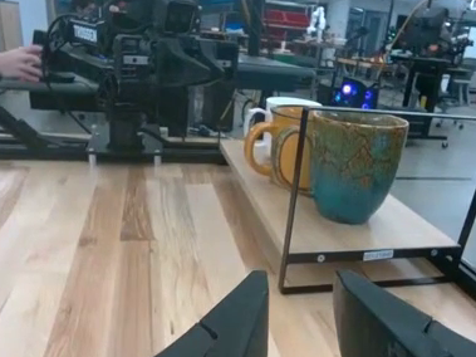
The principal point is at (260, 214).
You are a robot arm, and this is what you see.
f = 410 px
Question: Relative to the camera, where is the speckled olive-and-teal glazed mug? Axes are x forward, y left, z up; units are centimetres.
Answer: (40.4, -9.4, 7.6)

